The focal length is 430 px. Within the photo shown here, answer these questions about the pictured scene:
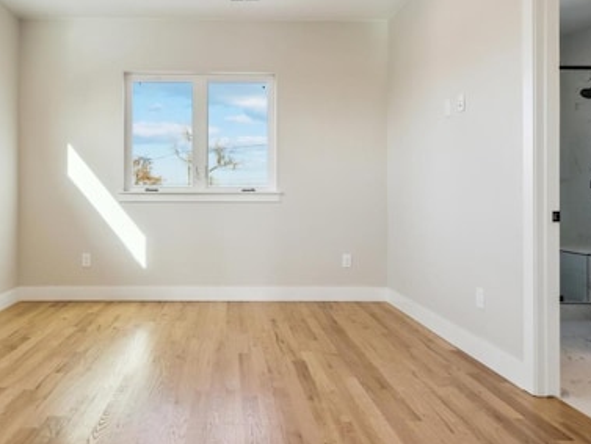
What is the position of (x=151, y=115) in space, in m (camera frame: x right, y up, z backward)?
(-1.37, 1.01, -3.83)

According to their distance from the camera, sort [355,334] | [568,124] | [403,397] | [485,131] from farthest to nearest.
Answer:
[568,124], [355,334], [485,131], [403,397]

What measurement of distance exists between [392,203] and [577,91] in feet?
6.58

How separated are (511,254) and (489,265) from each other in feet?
0.67

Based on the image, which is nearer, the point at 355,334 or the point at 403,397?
the point at 403,397

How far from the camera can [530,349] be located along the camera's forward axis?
2.32m

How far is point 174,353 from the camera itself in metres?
2.55

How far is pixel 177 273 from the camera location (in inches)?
151

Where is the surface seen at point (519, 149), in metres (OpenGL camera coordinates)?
(1.10, 0.37, -2.37)

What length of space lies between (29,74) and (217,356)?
9.99 ft

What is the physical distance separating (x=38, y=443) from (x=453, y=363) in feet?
7.13

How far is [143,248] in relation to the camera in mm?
3774

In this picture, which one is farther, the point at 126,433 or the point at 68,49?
the point at 68,49

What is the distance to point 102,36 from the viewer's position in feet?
11.8

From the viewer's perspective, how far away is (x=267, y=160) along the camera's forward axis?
4.07 metres

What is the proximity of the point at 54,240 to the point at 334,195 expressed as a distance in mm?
2616

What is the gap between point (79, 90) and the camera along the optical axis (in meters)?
3.59

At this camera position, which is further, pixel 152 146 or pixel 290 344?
pixel 152 146

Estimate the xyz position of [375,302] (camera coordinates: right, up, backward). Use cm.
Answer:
(68, -71, -412)

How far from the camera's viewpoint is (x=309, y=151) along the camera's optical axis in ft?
13.2

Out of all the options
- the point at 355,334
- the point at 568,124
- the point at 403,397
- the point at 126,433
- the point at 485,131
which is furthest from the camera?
the point at 568,124

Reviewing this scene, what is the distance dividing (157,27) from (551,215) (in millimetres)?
3333

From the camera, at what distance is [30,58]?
3482mm
